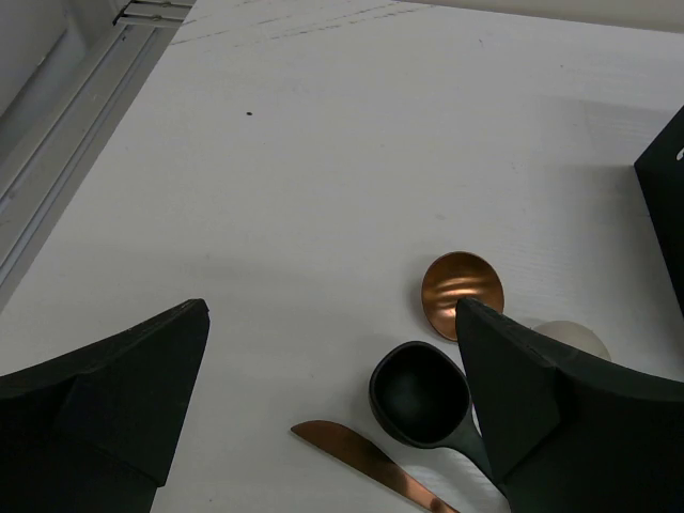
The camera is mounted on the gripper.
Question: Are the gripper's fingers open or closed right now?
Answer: Open, with fingers apart

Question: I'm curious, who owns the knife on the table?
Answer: I can't tell from the photo who owns the knife.

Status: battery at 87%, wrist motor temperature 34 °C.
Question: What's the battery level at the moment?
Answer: 87%

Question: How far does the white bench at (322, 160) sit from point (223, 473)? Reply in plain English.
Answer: About 21.2cm, straight-line.

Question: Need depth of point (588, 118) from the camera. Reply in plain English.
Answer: The camera is 35.5cm from point (588, 118).

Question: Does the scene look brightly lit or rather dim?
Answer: Rather dim

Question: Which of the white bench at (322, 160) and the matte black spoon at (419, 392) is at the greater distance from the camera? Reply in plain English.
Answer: I'd go with the white bench.

